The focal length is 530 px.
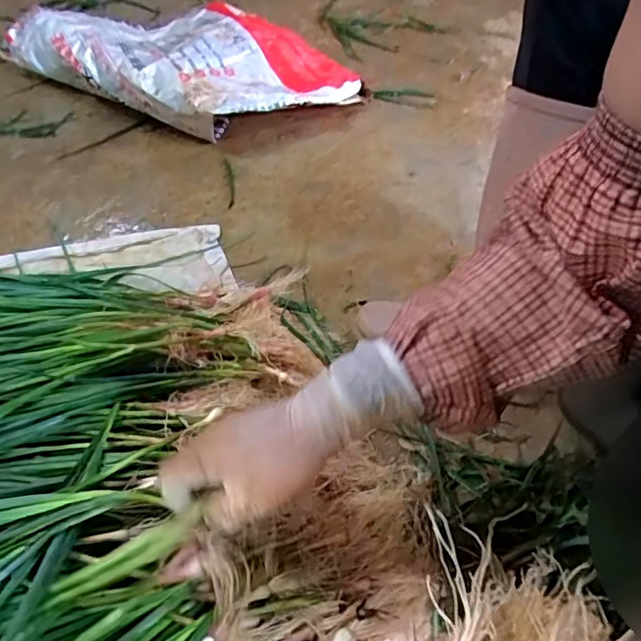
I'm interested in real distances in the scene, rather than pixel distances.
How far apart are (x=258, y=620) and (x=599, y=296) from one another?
1.087 ft

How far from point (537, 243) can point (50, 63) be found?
109.6 centimetres

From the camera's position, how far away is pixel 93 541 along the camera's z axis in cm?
40.0

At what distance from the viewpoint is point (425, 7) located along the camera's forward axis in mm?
1557

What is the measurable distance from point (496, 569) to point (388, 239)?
19.75 inches

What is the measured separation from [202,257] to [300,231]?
16.1 centimetres

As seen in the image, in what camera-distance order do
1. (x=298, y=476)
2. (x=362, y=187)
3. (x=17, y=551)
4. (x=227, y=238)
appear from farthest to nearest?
(x=362, y=187)
(x=227, y=238)
(x=17, y=551)
(x=298, y=476)

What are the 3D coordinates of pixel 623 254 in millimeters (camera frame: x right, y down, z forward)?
(165, -36, 291)

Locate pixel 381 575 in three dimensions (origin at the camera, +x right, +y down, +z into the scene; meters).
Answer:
(0.049, 0.206, 0.432)

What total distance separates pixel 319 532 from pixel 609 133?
0.366 meters

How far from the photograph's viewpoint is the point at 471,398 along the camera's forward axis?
0.340m

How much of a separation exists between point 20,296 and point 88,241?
0.185 meters

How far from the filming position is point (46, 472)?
0.445m

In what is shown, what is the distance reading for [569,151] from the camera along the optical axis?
0.308 metres

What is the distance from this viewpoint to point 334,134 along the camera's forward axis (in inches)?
41.42

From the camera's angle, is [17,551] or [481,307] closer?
[481,307]

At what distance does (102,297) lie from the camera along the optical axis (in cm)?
63.0

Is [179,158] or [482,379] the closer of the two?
[482,379]

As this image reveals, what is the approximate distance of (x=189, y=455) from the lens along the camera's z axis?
359 mm

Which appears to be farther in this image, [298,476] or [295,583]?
[295,583]

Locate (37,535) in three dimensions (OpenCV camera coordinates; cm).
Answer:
(-20.2, 15.3, 38.0)

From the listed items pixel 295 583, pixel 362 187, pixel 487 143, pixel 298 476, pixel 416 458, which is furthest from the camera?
pixel 487 143

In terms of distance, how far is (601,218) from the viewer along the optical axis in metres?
0.283
